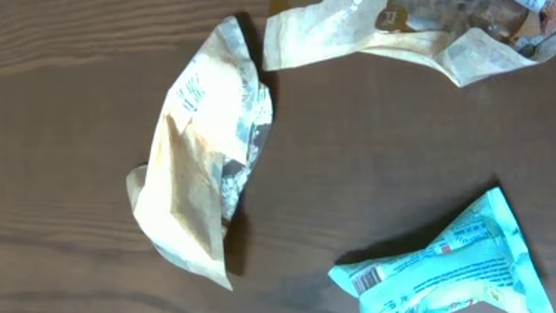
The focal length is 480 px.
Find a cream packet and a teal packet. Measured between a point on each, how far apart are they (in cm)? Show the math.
Cream packet: at (184, 189), depth ~ 37.9 cm
Teal packet: at (473, 267), depth ~ 29.9 cm
Difference in the image plane ~ 19.1 cm
Depth difference = 37.9 - 29.9 = 8.0 cm
Total distance = sqrt(difference in the image plane**2 + depth difference**2) = sqrt(19.1**2 + 8.0**2) = 20.7 cm
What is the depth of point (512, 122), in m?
0.325
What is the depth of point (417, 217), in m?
0.350
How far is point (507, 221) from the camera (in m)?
0.309
